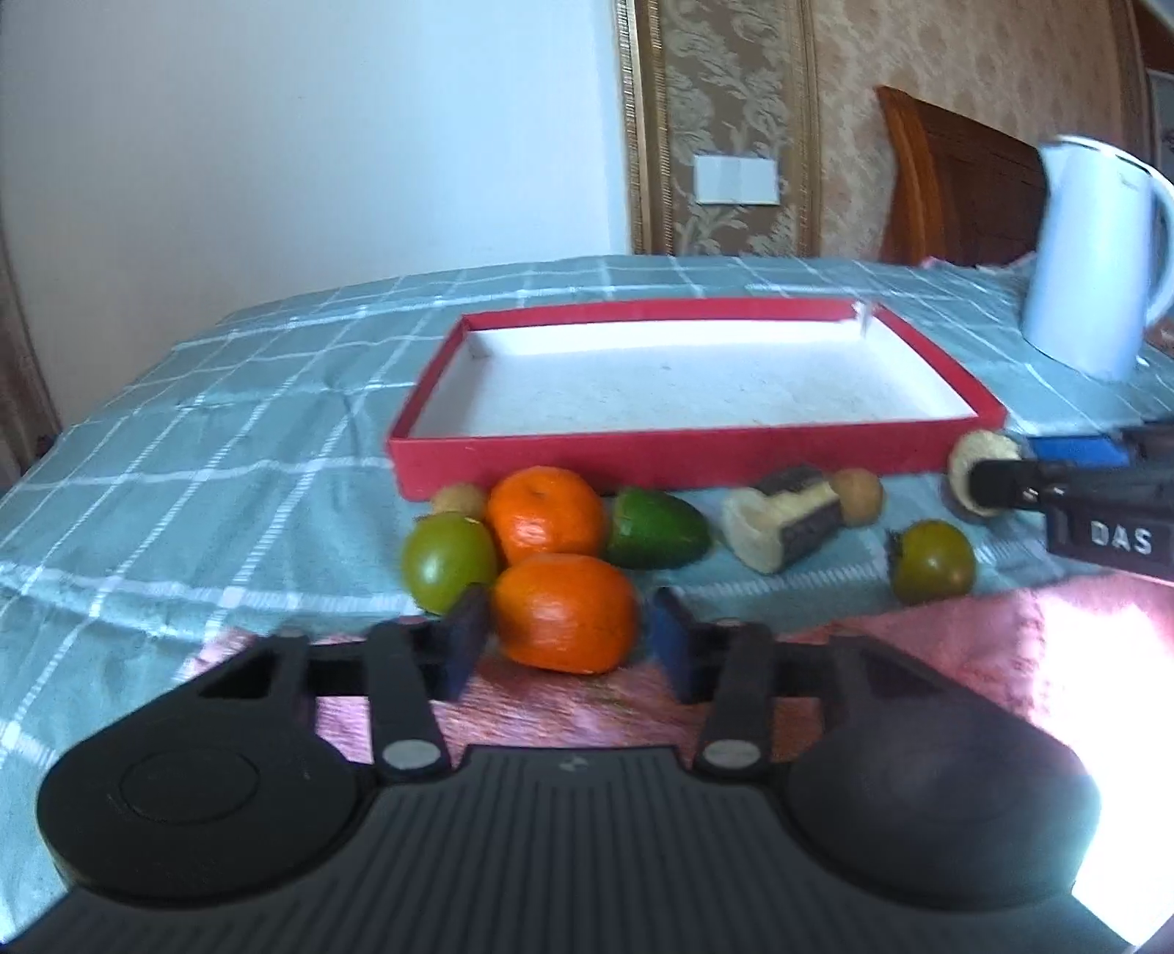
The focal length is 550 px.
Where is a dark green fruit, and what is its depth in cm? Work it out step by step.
Position in the image: (658, 531)
Opposite edges: (656, 568), (667, 494)
Apparent span = √((667 − 656)² + (568 − 494)²) = 75 px
True span ≈ 2.8 cm
Depth = focal length × true span ÷ apparent span = 550 × 2.8 ÷ 75 = 20.5 cm
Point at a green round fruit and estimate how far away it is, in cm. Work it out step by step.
Position in the image: (450, 551)
Opposite edges: (405, 583), (488, 530)
Apparent span = √((488 − 405)² + (583 − 530)²) = 98 px
True span ≈ 3.3 cm
Depth = focal length × true span ÷ apparent span = 550 × 3.3 ÷ 98 = 18.5 cm
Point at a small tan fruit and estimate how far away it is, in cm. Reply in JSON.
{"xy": [462, 498], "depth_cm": 20.5}
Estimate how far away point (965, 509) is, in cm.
21.2
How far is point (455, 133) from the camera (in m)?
0.792
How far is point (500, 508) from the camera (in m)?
0.192
